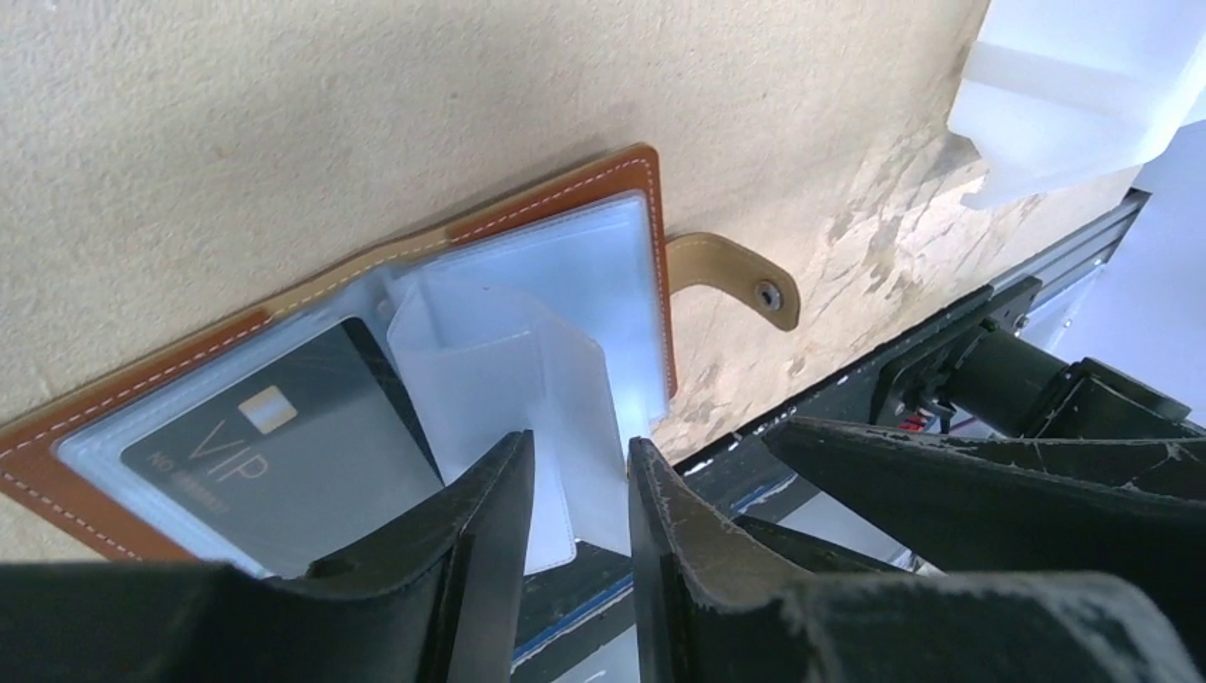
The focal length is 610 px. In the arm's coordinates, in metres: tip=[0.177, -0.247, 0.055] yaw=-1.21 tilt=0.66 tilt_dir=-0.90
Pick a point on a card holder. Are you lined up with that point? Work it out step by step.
Card holder: at (206, 376)
Going straight down, the gripper lands at: (555, 421)
Gap right in the image: about -0.065 m
Gap up in the image: about 0.028 m
Image right, in the arm's axes = (cos(yaw), sin(yaw)) = (cos(-1.21), sin(-1.21)) = (0.353, -0.936)
Image up, in the arm's axes = (-sin(yaw), cos(yaw)) = (0.936, 0.353)
Move = gap right * image right + gap up * image up = -0.065 * (0.353, -0.936) + 0.028 * (0.936, 0.353) = (0.003, 0.071) m
New position = tip + move = (0.177, -0.247) + (0.003, 0.071) = (0.180, -0.176) m
Length of the move = sqrt(0.003^2 + 0.071^2) = 0.071 m
Lined up (within 0.02 m)? 0.071 >= 0.02, so no
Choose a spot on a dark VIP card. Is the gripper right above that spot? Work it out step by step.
Dark VIP card: at (295, 461)
Going straight down, the gripper lands at: (555, 421)
Gap right in the image: about -0.057 m
Gap up in the image: about -0.002 m
Image right, in the arm's axes = (cos(yaw), sin(yaw)) = (cos(-1.21), sin(-1.21)) = (0.353, -0.936)
Image up, in the arm's axes = (-sin(yaw), cos(yaw)) = (0.936, 0.353)
Move = gap right * image right + gap up * image up = -0.057 * (0.353, -0.936) + (-0.002) * (0.936, 0.353) = (-0.022, 0.053) m
New position = tip + move = (0.177, -0.247) + (-0.022, 0.053) = (0.155, -0.194) m
Length of the move = sqrt((-0.022)^2 + 0.053^2) = 0.057 m
Lined up (within 0.02 m)? 0.057 >= 0.02, so no
